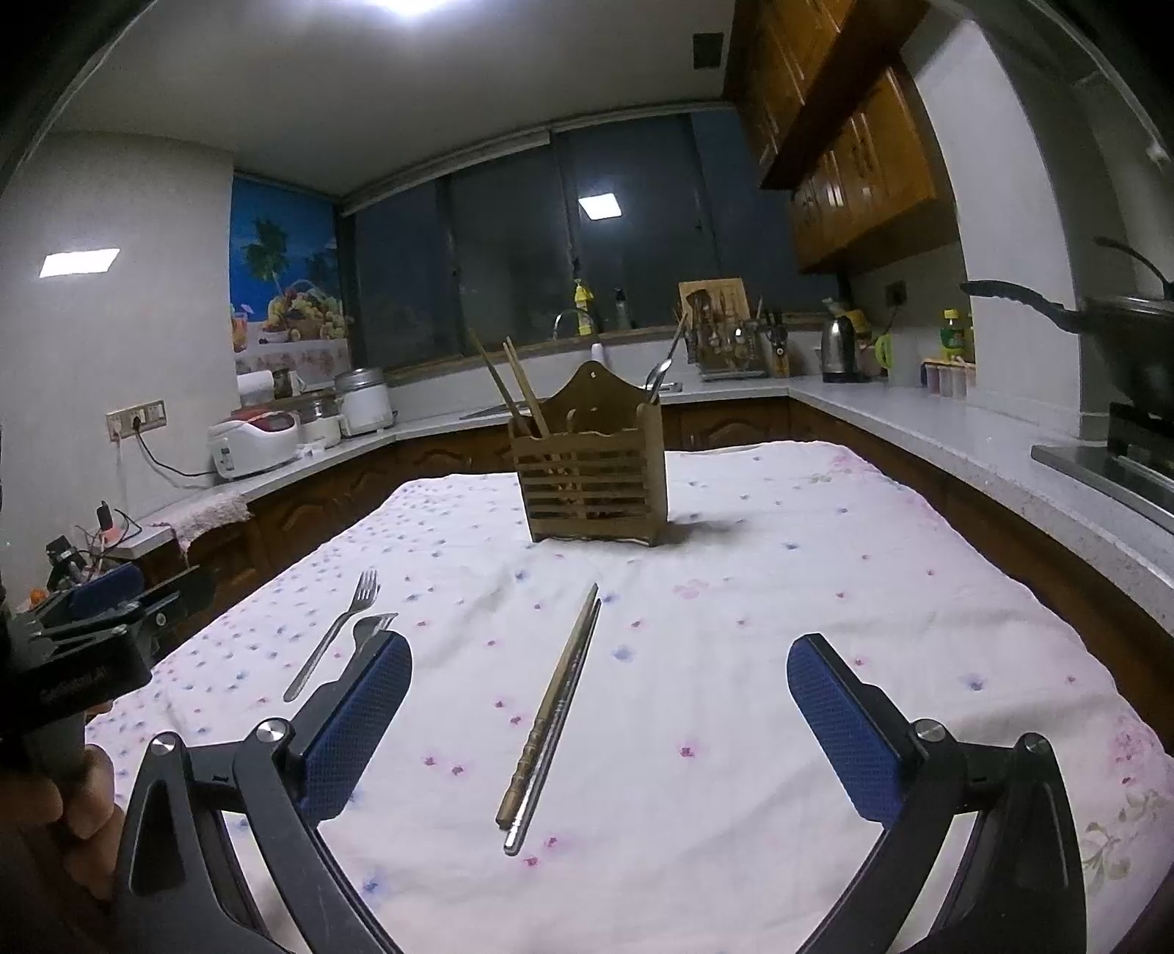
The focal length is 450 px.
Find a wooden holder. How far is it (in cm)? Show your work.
Pixel: (593, 481)
Edge pixels: (581, 365), (594, 538)
Span in pixels = √((594 − 581)² + (538 − 365)²) = 173 px
True span ≈ 19.1 cm
Depth = focal length × true span ÷ span in pixels = 450 × 19.1 ÷ 173 = 49.7 cm
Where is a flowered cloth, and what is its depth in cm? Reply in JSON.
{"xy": [695, 820], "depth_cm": 16.0}
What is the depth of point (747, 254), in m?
1.804
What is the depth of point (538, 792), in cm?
18.7
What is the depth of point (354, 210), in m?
1.961
